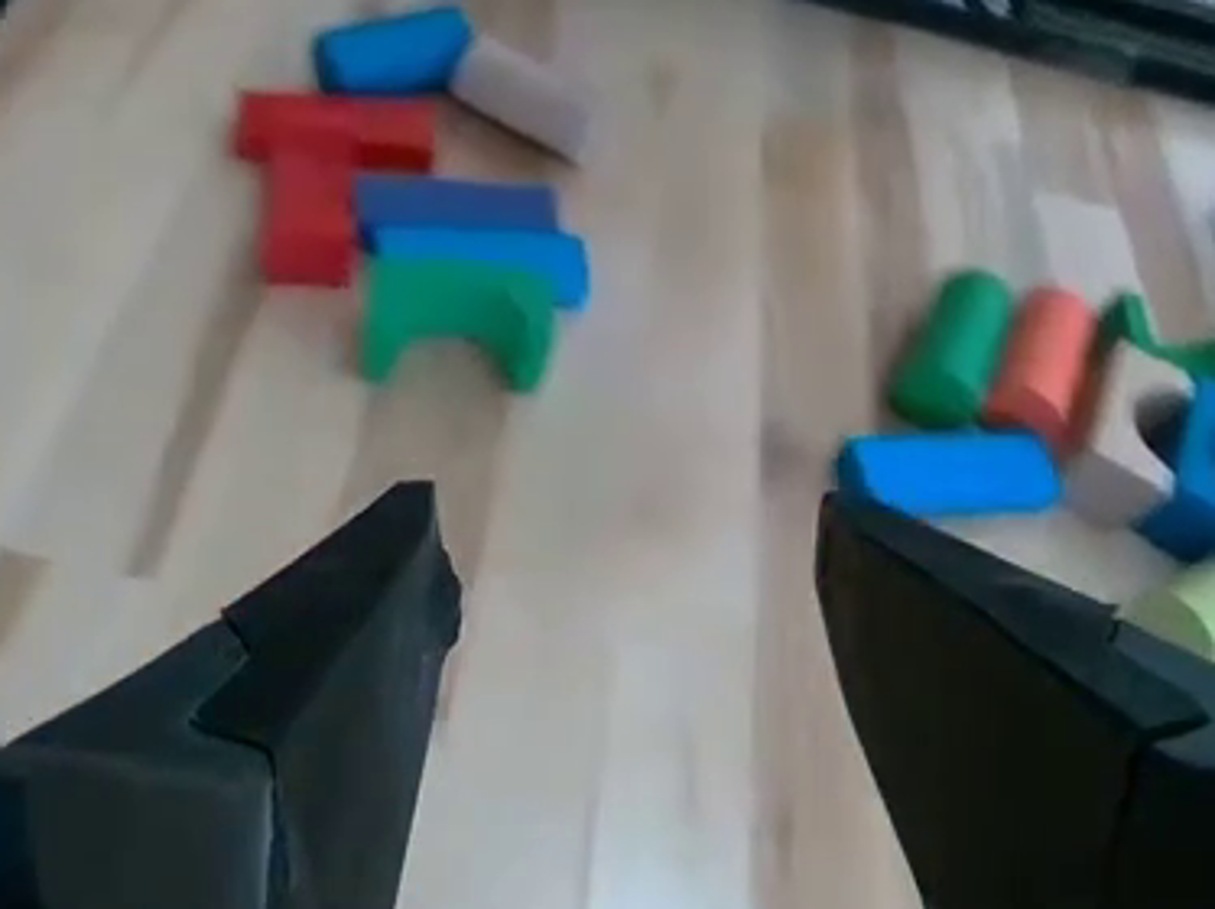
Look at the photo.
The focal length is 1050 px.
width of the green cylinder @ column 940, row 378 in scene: 2.9 cm.
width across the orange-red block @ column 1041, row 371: 2.8 cm.
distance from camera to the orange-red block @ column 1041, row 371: 37.5 cm.
